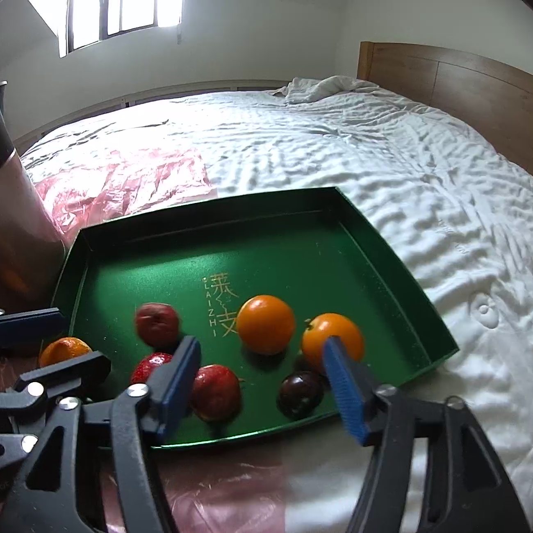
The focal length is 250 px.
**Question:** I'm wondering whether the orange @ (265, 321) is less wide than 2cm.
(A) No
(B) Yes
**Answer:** A

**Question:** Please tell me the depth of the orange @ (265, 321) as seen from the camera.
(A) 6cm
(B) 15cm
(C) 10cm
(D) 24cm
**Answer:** B

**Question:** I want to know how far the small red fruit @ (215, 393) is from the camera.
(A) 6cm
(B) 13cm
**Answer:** B

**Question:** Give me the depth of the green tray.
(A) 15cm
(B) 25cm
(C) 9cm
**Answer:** B

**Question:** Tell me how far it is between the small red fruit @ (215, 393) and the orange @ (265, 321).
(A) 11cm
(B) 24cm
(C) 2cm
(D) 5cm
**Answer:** D

